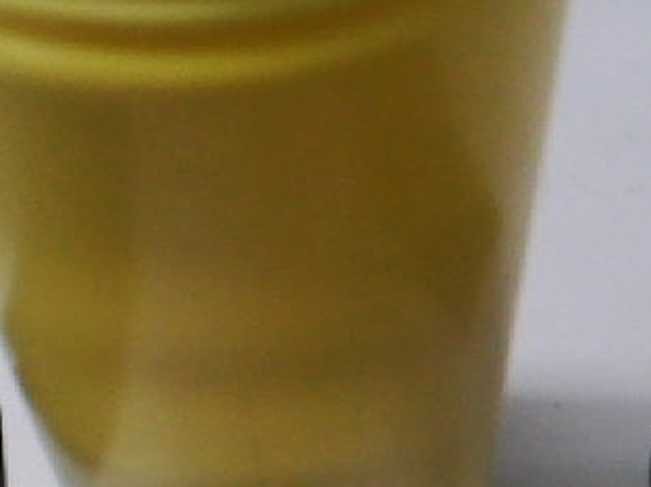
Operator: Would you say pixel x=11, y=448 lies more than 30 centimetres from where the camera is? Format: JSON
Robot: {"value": false}
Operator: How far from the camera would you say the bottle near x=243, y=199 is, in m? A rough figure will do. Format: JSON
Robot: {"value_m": 0.08}
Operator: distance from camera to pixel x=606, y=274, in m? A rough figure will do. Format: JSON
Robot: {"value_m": 0.23}
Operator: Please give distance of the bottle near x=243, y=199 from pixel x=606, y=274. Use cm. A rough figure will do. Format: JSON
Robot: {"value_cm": 17}
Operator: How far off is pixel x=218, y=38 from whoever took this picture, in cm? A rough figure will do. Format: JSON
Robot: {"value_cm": 7}
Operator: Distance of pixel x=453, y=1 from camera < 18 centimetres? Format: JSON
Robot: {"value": true}
